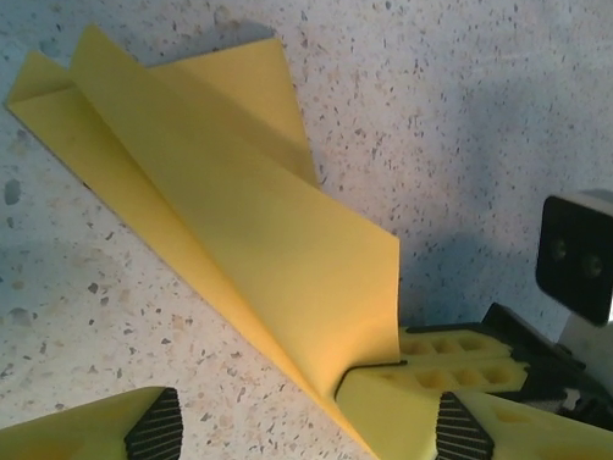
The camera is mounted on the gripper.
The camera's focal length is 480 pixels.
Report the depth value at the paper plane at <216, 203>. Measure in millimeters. about 126 millimeters
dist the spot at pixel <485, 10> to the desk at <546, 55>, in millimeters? about 77 millimeters
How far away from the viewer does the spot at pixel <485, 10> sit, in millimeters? about 233 millimeters
